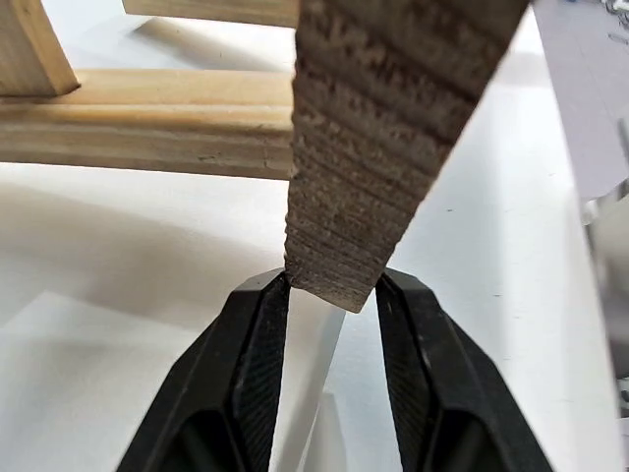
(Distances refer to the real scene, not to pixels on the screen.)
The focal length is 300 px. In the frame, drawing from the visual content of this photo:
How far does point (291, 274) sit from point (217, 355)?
0.035m

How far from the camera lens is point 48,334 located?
0.380 feet

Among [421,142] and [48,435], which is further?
[48,435]

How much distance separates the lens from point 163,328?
0.401 ft

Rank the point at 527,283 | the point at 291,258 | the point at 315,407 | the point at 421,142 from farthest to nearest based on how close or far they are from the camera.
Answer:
the point at 527,283 > the point at 315,407 > the point at 291,258 > the point at 421,142

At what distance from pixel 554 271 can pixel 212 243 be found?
0.600 ft

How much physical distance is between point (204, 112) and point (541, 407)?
166 millimetres

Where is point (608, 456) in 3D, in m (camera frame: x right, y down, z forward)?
(0.114, 0.080, 0.115)

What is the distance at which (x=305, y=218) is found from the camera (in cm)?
6.8

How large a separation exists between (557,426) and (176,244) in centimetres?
18.3

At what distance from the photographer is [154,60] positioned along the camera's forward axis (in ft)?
0.785

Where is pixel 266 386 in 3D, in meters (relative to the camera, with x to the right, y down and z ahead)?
(-0.013, 0.031, 0.069)

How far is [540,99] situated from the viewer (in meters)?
0.263

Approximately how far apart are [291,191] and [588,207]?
0.218 meters

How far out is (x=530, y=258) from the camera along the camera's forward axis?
0.551ft

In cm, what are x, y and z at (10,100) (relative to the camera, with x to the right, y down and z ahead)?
(-10.1, -5.0, 9.4)

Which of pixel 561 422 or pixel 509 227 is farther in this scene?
pixel 509 227

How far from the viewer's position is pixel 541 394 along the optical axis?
126 mm

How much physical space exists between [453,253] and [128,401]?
0.162 meters

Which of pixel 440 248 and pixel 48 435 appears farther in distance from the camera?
pixel 440 248

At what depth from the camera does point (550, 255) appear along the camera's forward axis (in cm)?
17.0

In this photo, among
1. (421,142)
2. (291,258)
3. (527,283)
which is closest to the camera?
(421,142)

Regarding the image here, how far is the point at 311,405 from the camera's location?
0.113 metres
